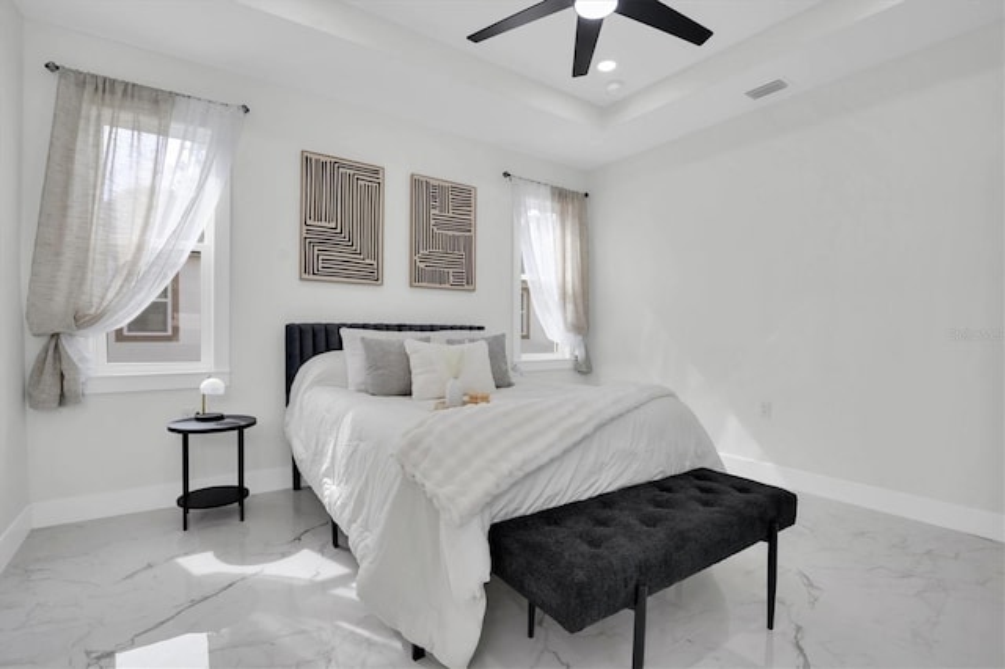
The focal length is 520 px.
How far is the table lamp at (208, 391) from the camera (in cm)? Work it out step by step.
Opposite edges: (211, 376), (208, 422)
True span ≈ 25.2 cm
Span in the image = sqrt((211 - 208)^2 + (422 - 376)^2) = 46 px
Depth = focal length * true span / span in the image = 520 * 25.2 / 46 = 284.9 cm
